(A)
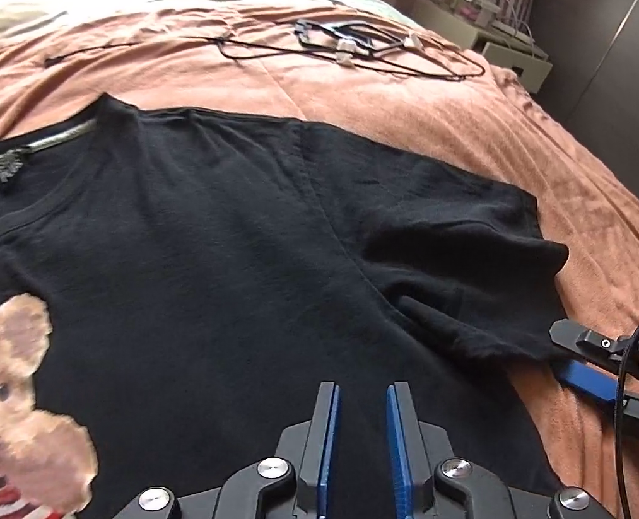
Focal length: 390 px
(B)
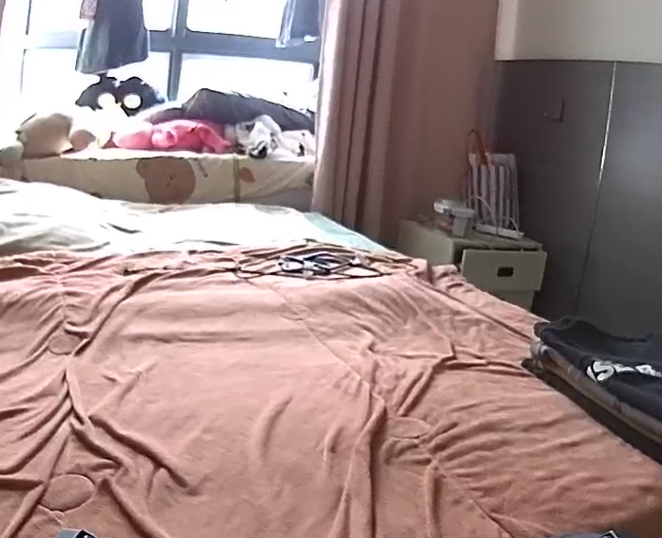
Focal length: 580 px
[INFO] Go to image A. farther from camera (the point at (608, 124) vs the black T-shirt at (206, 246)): the point at (608, 124)
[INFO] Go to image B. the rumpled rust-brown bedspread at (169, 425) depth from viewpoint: 56.1 centimeters
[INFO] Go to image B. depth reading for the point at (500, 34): 219.7 centimeters
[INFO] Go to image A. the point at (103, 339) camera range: 17.5 centimeters
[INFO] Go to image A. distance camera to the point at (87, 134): 25.2 centimeters
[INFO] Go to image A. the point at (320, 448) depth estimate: 8.4 centimeters
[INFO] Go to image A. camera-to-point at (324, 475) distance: 7.5 centimeters
